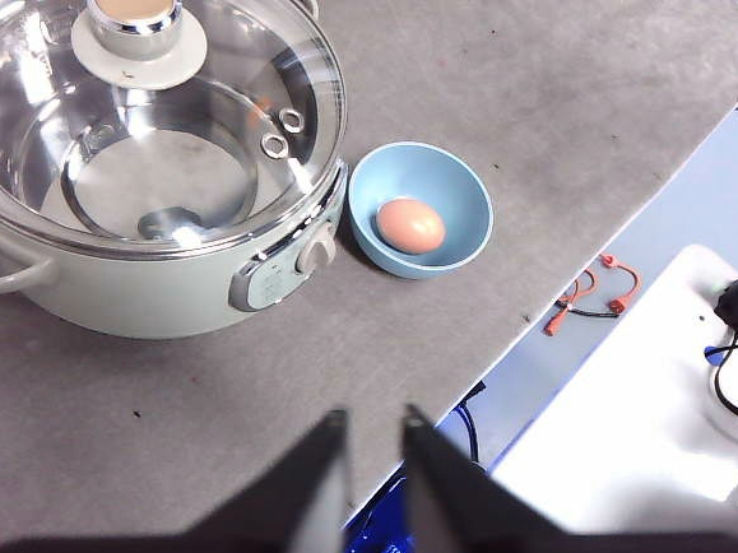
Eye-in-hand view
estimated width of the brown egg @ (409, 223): 5.8 cm
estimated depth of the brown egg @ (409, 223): 46.3 cm
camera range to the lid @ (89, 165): 41.4 cm
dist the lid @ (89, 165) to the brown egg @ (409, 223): 23.8 cm
